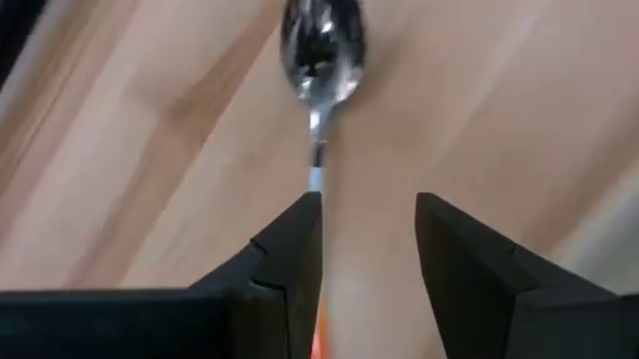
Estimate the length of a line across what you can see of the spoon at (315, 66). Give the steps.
Actual size ≈ 3.2 cm
Edge pixels: (283, 66), (363, 66)
Apparent size = 363 - 283 = 80 px
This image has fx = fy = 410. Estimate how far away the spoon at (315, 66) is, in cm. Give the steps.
Depth = focal length * actual size / apparent size = 410 * 3.2 / 80 = 16.4 cm
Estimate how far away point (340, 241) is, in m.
0.176
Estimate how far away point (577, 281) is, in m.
0.064
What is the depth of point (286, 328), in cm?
6.4
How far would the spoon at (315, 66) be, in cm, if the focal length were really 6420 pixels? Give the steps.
Depth = focal length * actual size / apparent size = 6420 * 3.2 / 80 = 256.8 cm
